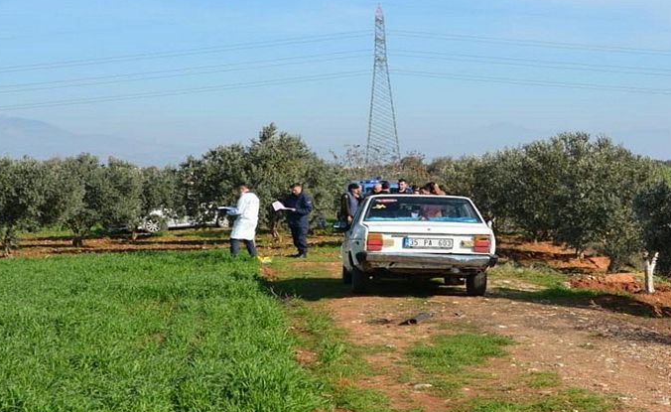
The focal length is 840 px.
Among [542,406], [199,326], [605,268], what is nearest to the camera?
[542,406]

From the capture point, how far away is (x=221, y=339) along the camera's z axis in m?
8.11

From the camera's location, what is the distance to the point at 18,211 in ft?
93.7

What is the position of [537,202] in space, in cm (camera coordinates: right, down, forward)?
(700, -14, 2889)

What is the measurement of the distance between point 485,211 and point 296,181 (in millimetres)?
7574

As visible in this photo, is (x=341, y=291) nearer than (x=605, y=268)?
Yes

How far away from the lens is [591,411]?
6005 mm

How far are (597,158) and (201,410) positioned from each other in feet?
65.5

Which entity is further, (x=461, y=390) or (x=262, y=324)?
(x=262, y=324)

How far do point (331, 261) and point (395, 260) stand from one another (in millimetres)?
7291

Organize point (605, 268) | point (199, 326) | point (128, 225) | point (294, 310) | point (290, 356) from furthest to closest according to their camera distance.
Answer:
point (128, 225)
point (605, 268)
point (294, 310)
point (199, 326)
point (290, 356)

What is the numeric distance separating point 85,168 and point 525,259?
1996 centimetres

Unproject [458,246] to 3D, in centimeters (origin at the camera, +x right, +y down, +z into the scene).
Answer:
(169, 56, 1152)

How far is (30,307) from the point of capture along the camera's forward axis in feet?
33.1

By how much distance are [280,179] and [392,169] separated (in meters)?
21.5

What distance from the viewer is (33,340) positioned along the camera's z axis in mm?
8151

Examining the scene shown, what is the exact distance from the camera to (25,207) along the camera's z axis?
28457mm

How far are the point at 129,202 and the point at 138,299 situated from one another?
25.8 metres

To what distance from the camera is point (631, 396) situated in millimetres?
6437

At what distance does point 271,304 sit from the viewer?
10486 mm

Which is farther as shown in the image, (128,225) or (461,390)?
(128,225)

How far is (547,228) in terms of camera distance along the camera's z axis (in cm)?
2894

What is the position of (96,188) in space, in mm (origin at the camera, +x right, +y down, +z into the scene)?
(-10089, -753, 35481)
